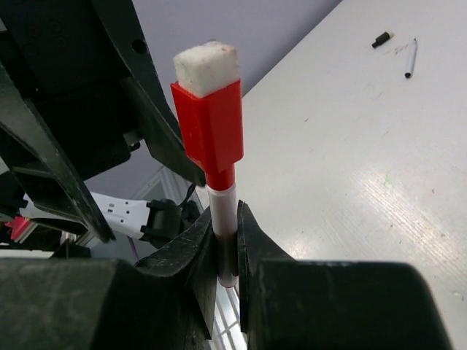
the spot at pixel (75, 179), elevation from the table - 42cm
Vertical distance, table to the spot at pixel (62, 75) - 43cm
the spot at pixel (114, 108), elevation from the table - 40cm
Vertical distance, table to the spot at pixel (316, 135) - 0cm
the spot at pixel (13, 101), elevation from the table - 45cm
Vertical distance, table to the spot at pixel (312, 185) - 0cm
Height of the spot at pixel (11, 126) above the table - 44cm
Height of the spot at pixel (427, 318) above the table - 42cm
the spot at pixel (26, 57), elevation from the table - 45cm
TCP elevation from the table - 35cm
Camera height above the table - 46cm
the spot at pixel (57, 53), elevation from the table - 44cm
